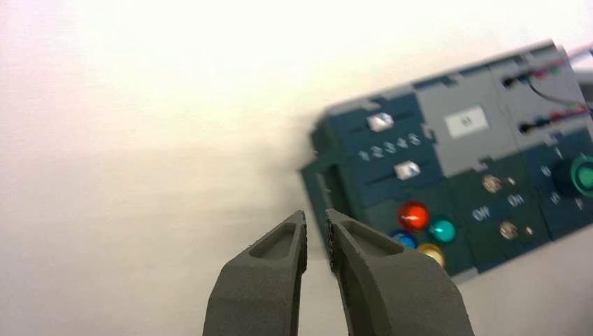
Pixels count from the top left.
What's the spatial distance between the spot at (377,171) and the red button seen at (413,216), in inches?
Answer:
2.3 inches
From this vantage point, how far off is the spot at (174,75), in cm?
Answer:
38.1 centimetres
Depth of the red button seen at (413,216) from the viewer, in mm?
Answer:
308 millimetres
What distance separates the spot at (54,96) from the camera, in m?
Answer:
0.358 metres
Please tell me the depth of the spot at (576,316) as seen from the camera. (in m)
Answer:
0.412 metres
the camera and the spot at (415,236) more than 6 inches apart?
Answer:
Yes
